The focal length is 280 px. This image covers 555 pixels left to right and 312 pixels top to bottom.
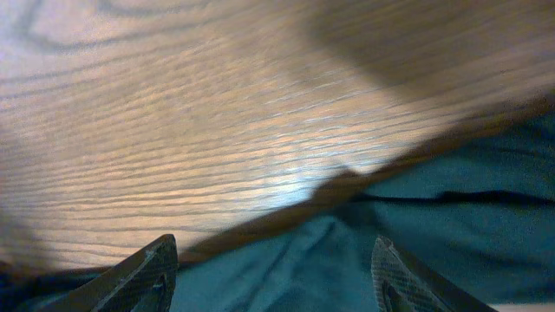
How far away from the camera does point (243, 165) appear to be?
197mm

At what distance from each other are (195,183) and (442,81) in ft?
0.569

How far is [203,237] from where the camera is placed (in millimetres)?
218

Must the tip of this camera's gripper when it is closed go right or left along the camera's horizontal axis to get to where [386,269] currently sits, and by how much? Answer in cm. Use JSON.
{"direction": "right", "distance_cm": 3.3}

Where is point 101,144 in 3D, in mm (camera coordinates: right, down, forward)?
(-146, -9, 236)

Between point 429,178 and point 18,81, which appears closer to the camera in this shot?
point 429,178

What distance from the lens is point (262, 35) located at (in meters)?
0.177

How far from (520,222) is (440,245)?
0.039 m

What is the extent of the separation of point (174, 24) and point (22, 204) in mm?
251

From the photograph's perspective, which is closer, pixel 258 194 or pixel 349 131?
pixel 349 131

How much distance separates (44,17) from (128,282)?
0.270 m

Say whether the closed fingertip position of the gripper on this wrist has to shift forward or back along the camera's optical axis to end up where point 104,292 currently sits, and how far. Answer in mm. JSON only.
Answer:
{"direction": "back", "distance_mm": 32}

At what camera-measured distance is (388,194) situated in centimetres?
16.3

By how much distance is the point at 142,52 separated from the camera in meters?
0.208

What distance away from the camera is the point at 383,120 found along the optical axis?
16.3 cm

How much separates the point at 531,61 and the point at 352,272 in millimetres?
145

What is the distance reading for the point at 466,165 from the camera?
0.148 meters

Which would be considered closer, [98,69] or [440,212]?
[440,212]

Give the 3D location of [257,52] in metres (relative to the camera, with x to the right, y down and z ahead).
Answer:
(-0.011, -0.066, 0.180)

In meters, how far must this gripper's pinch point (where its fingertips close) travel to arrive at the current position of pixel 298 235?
0.090

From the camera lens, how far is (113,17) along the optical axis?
211mm

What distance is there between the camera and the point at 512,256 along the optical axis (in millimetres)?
144

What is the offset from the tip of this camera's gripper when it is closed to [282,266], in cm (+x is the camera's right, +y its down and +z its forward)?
(0.5, 3.9, 9.2)

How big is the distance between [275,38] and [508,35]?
0.122 metres

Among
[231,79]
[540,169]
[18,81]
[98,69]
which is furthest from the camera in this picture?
[18,81]

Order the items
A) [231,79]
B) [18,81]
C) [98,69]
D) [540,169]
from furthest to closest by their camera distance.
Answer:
[18,81], [98,69], [231,79], [540,169]

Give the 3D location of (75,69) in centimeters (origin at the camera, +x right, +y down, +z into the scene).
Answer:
(-16.5, -7.1, 23.1)
